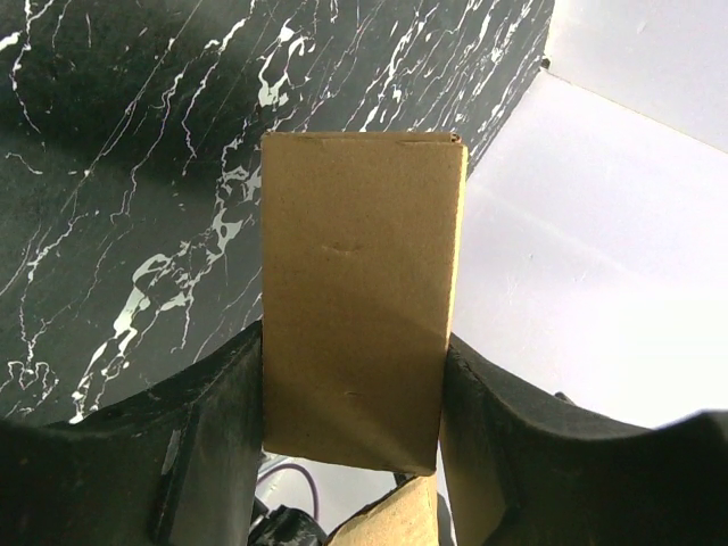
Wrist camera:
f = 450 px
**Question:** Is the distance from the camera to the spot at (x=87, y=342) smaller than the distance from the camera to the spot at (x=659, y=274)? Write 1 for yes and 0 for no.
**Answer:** 1

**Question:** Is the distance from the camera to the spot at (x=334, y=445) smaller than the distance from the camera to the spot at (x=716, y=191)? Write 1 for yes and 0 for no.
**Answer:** 1

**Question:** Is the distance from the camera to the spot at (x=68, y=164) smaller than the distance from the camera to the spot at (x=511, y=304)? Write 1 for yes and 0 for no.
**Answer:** 1

